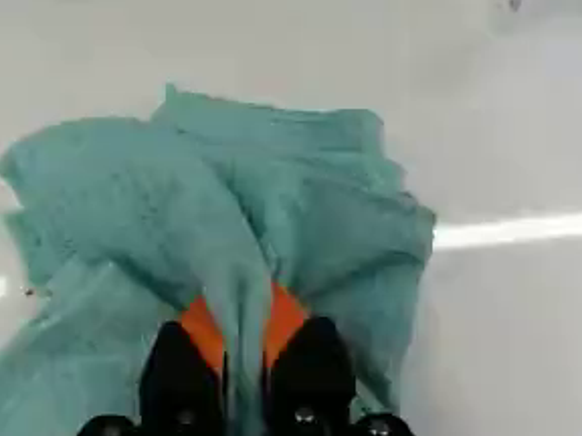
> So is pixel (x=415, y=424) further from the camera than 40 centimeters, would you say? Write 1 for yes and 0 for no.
0
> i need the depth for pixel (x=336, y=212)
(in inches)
7.8
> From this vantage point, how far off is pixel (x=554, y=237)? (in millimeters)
234
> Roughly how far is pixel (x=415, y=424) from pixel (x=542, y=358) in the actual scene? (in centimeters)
6.1
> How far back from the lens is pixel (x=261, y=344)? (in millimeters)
138
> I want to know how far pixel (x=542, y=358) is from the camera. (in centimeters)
21.0
